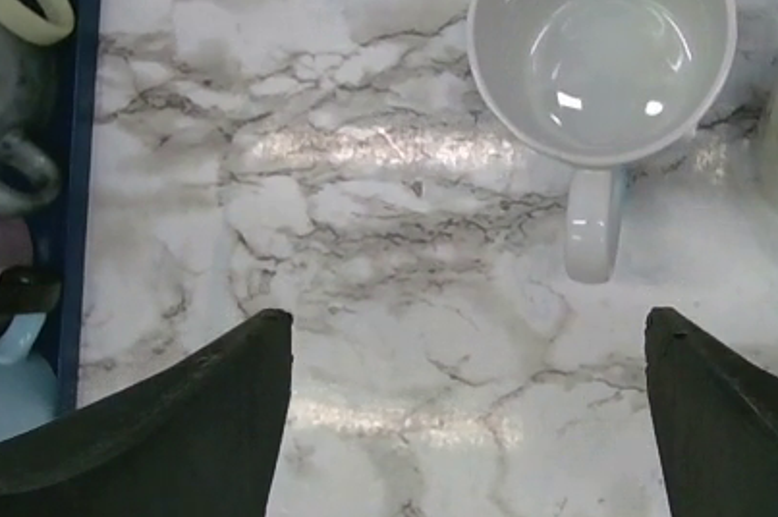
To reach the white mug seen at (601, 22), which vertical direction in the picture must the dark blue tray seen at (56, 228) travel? Up
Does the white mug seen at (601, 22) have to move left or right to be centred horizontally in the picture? Left
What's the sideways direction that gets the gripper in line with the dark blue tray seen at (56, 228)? Left
